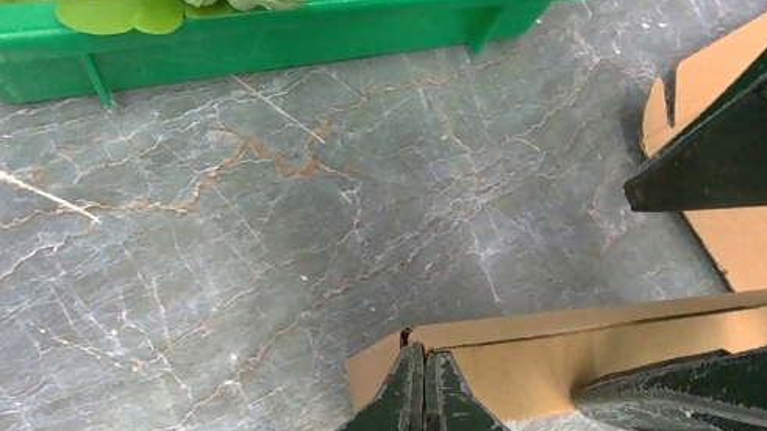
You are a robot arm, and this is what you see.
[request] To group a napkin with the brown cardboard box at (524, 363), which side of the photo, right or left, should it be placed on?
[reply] Right
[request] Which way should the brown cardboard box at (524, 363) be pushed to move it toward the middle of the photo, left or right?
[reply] Left
